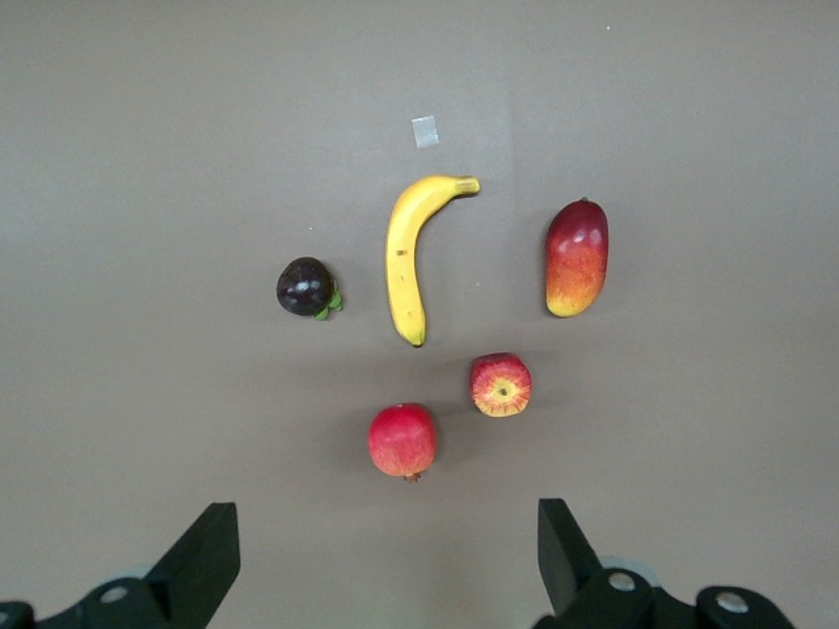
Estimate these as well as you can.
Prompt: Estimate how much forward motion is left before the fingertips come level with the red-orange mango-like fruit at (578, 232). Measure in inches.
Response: 13.8 in

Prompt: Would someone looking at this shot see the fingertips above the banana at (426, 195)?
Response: no

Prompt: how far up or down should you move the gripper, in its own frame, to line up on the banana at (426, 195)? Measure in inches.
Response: 6.2 in up

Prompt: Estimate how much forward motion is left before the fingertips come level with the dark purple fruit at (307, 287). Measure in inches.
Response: 14.2 in

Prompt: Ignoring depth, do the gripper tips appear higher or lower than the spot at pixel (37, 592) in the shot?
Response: higher

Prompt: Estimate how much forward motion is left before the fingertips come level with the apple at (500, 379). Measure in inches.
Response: 14.0 in

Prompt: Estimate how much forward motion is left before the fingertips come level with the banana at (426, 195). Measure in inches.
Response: 14.5 in

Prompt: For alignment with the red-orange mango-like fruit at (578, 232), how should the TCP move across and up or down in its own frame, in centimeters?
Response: 16.3 cm right, then 11.9 cm up

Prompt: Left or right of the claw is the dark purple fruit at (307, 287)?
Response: left

